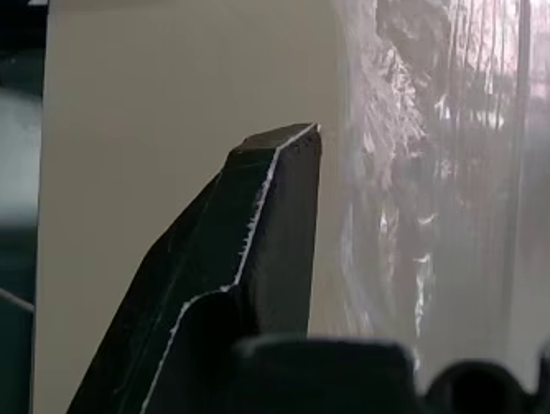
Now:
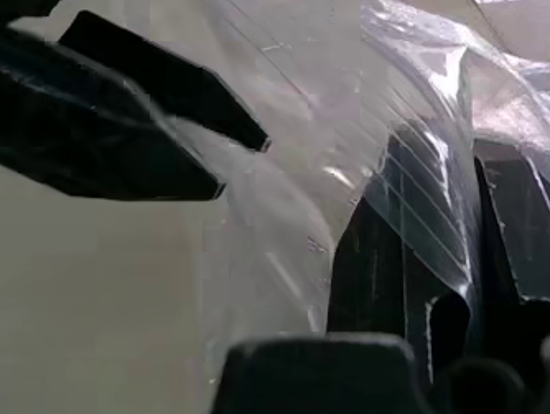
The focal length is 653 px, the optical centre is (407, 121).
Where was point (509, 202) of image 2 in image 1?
on the gripper
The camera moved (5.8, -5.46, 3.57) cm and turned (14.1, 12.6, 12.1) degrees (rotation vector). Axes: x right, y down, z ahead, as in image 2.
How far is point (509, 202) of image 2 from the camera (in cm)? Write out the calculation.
In image 1: it moves with the camera, so can't triangulate
Depth by eye ≈ 7.7 cm
